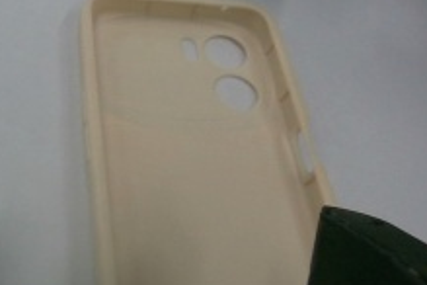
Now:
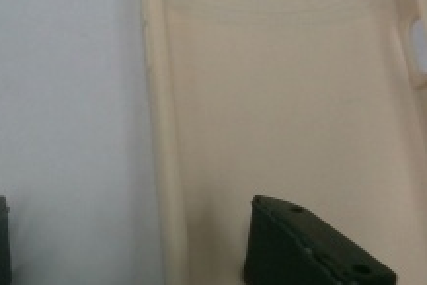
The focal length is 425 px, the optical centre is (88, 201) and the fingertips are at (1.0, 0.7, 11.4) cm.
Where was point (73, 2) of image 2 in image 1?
[24, 104]
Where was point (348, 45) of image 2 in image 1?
[249, 149]
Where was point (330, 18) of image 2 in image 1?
[235, 127]
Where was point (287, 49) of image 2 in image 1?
[202, 150]
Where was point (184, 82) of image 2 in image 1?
[117, 175]
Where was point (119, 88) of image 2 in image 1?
[62, 178]
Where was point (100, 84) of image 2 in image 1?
[45, 174]
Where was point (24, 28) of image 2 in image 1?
out of view
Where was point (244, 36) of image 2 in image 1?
[167, 137]
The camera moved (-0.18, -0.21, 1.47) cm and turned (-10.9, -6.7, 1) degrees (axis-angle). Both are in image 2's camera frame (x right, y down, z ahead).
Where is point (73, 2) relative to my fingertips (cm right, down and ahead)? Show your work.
Same point in image 1: (24, 104)
Lens distortion: small
Without the rotation = (24, 104) rotated by (10.9, 6.7, -1) degrees = (69, 16)
Parallax in y = 16 - 2 = 14 px
Pixels from centre = 16 - 201 = -185 px
Depth = (focal length * move down - pixels from centre * move ahead) / parallax = (425 * (-0.21) - (-185) * 1.47) / 14 = (-89.25 - (-271.95)) / 14 = 182.7 / 14 = 13.0 cm
Right of the camera = (x - centre x) * depth / focal length = (73 - 88) * 13.0 / 425 = -0.5 cm
Down from the camera = (y - centre y) * depth / focal length = (2 - 201) * 13.0 / 425 = -6.1 cm
Offset = (right, down, depth) - fingertips = (-0.5, -6.1, 13.0) - (1.0, 0.7, 11.4) = (-1.5, -6.8, 1.6) cm
Between the fingers? no
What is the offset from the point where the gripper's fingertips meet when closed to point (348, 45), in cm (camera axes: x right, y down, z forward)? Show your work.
Same point in image 1: (249, 149)
Lens distortion: small
Without the rotation = (249, 149) rotated by (10.9, 6.7, -1) degrees = (316, 55)
Parallax in x = 316 - 348 = -32 px
Pixels from centre = 316 - 88 = 228 px
Depth = (focal length * move right - pixels from centre * move ahead) / parallax = (425 * (-0.18) - 228 * 1.47) / (-32) = (-76.5 - 335.16) / (-32) = -411.66 / (-32) = 12.9 cm
Right of the camera = (x - centre x) * depth / focal length = (348 - 88) * 12.9 / 425 = 7.9 cm
Down from the camera = (y - centre y) * depth / focal length = (45 - 201) * 12.9 / 425 = -4.7 cm
Offset = (right, down, depth) - fingertips = (7.9, -4.7, 12.9) - (1.0, 0.7, 11.4) = (6.9, -5.4, 1.5) cm
Between the fingers? no
